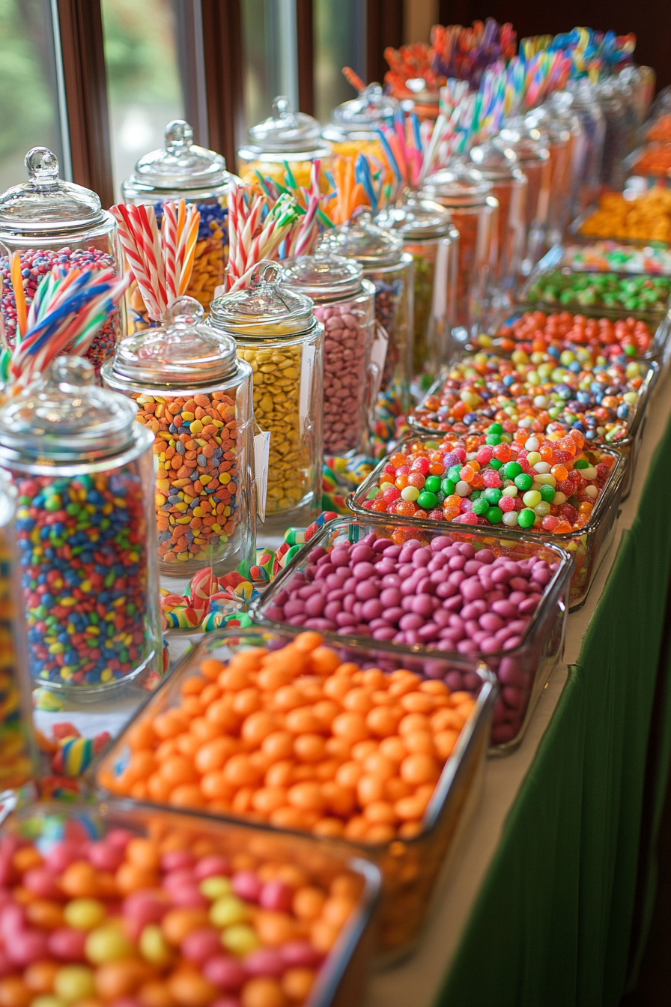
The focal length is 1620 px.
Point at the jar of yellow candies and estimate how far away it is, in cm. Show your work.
Location: (281, 386)
Edges: (261, 264), (304, 524)
Span in pixels = √((304 − 261)² + (524 − 264)²) = 264 px
Real span ≈ 26.0 cm
Distance from the camera = focal length × real span ÷ span in pixels = 1620 × 26.0 ÷ 264 = 159.5 cm
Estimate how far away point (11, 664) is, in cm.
120.9
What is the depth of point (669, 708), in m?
2.196
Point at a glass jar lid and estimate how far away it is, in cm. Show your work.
Location: (176, 351)
Edges: (105, 365), (234, 340)
Span in pixels = √((234 − 105)² + (365 − 340)²) = 131 px
Real span ≈ 11.7 cm
Distance from the camera = focal length × real span ÷ span in pixels = 1620 × 11.7 ÷ 131 = 144.7 cm
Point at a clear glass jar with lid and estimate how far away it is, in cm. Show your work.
Location: (193, 438)
Edges: (171, 305), (217, 573)
Span in pixels = √((217 − 171)² + (573 − 305)²) = 272 px
Real span ≈ 24.6 cm
Distance from the camera = focal length × real span ÷ span in pixels = 1620 × 24.6 ÷ 272 = 146.5 cm
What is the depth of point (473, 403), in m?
1.853
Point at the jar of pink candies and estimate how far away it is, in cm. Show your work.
Location: (340, 342)
Edges: (328, 254), (354, 451)
Span in pixels = √((354 − 328)² + (451 − 254)²) = 199 px
Real span ≈ 21.4 cm
Distance from the camera = focal length × real span ÷ span in pixels = 1620 × 21.4 ÷ 199 = 174.2 cm
